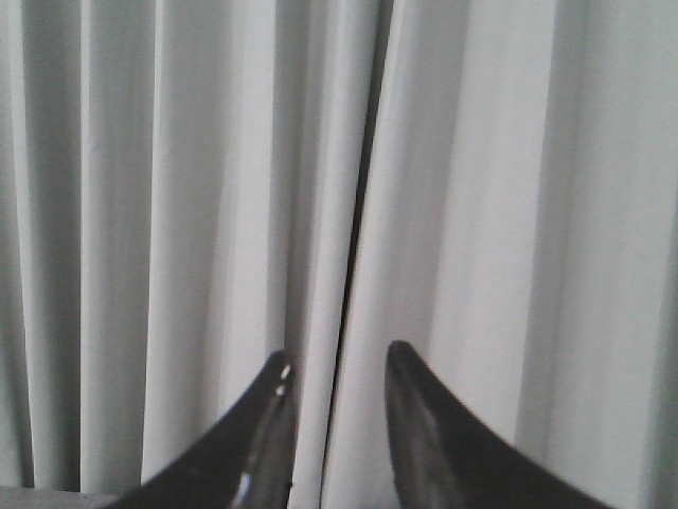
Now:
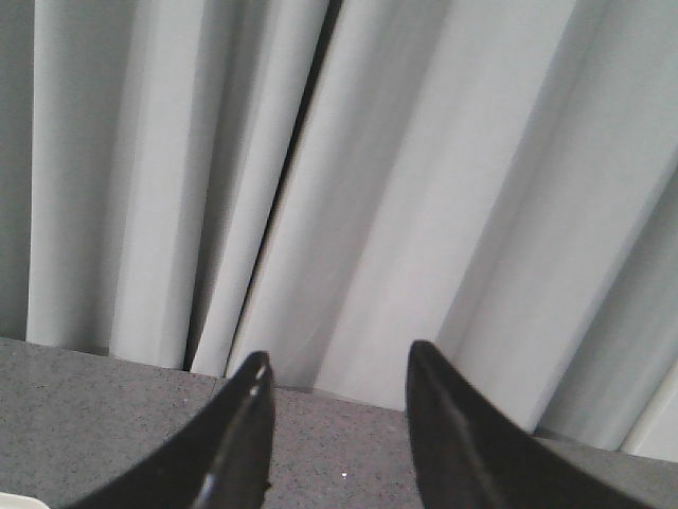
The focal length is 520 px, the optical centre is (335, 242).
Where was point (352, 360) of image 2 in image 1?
hidden
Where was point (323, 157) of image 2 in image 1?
[375, 280]
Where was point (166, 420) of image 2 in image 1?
out of view
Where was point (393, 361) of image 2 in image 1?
hidden
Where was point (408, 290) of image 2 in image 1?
[477, 390]
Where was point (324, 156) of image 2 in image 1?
[376, 279]
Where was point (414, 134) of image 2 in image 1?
[447, 249]
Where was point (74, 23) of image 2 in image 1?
[178, 217]
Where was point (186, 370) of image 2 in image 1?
out of view
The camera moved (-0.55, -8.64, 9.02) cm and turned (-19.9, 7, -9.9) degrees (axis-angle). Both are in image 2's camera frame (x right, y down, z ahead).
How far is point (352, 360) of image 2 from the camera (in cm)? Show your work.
Match in image 1: hidden, so can't triangulate
Estimated depth ≈ 67.6 cm
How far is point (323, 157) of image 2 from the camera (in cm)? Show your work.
Match in image 1: (375, 280)
Lens distortion: small
Without the rotation = (375, 280) rotated by (19.9, -7, 9.9) degrees = (320, 97)
Shift in y = 97 − 157 = -60 px
Pixels from centre = 97 − 242 = -145 px
Depth = (focal length × move down − pixels from centre × move ahead) ÷ shift = (520 × (-8.64) − (-145) × 9.02) ÷ (-60) = (-4492.8 − (-1307.9)) ÷ (-60) = -3184.9 ÷ (-60) = 53.1 cm
